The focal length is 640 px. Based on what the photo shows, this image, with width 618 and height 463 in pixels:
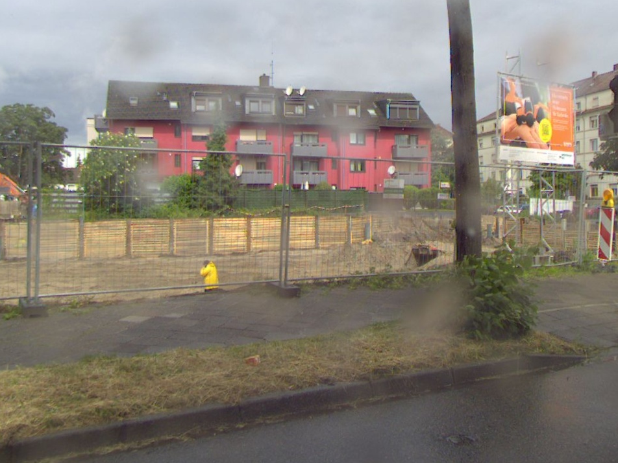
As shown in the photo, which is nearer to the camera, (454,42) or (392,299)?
(454,42)

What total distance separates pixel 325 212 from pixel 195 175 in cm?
1073

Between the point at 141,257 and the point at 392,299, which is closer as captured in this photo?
the point at 392,299

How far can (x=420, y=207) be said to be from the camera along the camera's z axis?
188 ft

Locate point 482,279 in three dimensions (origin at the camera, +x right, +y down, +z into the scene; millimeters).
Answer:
(1764, 466, 6611)

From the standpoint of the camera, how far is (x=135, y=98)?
203ft

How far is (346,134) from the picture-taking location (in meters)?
66.1

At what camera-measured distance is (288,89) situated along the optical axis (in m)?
69.7

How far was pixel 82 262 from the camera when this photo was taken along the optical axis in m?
34.6

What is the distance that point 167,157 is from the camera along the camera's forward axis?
6148 cm

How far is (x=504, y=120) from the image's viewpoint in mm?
15380

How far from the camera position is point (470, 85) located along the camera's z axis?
6.74 m

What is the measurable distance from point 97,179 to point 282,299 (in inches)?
1456

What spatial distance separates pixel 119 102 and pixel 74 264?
30945mm

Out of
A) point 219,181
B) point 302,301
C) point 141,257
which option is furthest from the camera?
point 219,181

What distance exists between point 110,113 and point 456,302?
2252 inches

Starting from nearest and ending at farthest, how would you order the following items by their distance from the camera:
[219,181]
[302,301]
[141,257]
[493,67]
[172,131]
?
[302,301]
[493,67]
[141,257]
[219,181]
[172,131]

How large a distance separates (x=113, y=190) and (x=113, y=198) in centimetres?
60

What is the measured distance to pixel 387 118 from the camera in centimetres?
6745

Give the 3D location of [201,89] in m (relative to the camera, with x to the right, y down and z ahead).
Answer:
(-10.67, -13.46, 62.11)

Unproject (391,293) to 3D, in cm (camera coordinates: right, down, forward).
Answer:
(116, 84, 918)

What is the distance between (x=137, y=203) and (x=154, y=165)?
55.8 feet

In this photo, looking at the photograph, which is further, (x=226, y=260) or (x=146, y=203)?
(x=146, y=203)
